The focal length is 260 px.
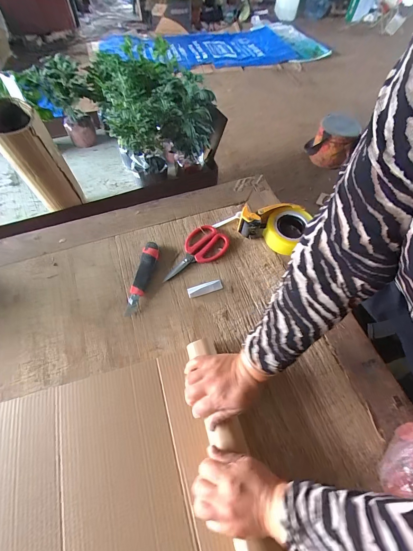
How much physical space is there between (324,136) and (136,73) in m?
1.238

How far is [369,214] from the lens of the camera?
0.236 metres

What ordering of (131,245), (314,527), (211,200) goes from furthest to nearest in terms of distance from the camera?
1. (211,200)
2. (131,245)
3. (314,527)

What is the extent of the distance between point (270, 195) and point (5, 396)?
75.7cm

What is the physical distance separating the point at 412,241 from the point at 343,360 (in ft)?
1.218

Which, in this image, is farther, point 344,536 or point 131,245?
point 131,245

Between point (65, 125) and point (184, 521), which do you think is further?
point (65, 125)

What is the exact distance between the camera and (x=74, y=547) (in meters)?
0.376

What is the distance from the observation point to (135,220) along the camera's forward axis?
676mm

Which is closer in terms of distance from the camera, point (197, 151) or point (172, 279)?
point (172, 279)

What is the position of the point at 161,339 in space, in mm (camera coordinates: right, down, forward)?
(-94, 131, 533)

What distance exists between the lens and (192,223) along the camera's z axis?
67.5 centimetres

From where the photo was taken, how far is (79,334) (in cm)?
53.5

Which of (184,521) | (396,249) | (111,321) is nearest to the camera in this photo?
(396,249)

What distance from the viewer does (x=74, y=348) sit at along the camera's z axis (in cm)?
52.0

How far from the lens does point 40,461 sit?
42.2 cm

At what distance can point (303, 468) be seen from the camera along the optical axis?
1.414ft

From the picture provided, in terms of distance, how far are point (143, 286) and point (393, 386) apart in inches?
21.19

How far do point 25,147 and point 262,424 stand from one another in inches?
30.22

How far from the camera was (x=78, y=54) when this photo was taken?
77.35 inches

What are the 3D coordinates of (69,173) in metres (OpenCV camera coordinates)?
(-0.392, -0.291, 0.742)

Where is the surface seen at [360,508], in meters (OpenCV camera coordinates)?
(0.160, 0.242, 0.269)

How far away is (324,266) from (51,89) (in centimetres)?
107.0
